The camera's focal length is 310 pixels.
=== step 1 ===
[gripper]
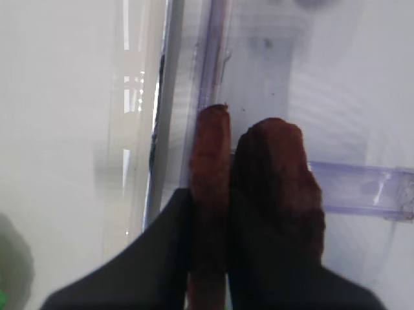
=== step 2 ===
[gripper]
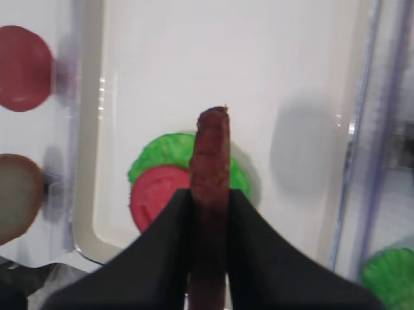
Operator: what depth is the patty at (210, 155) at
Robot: 10.9 cm
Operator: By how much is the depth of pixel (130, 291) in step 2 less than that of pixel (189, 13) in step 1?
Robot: 12.0 cm
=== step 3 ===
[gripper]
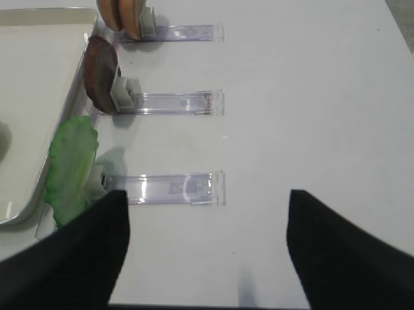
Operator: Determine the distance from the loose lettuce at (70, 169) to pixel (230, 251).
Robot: 17.1 cm
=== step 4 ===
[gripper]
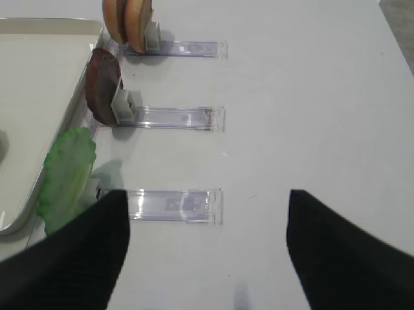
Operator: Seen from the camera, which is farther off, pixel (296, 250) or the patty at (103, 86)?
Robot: the patty at (103, 86)
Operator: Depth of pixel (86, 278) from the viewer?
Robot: 8.3 cm
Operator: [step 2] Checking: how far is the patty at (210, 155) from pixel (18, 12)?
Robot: 35.7 cm
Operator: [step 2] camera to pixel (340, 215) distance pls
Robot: 27.3 cm
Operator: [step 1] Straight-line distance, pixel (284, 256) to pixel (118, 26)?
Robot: 14.8 cm
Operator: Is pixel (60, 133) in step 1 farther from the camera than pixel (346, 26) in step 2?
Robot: no
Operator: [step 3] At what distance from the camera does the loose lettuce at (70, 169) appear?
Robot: 28.9 cm
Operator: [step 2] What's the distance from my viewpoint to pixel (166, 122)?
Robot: 31.3 cm
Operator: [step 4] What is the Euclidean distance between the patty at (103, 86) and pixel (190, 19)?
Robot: 26.8 cm
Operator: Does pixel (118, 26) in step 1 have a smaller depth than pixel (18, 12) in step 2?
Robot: yes
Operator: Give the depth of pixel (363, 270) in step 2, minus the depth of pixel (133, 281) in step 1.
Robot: 20.1 cm
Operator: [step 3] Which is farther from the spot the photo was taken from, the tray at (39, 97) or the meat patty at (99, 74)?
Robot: the tray
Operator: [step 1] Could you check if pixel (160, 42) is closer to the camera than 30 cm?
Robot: yes
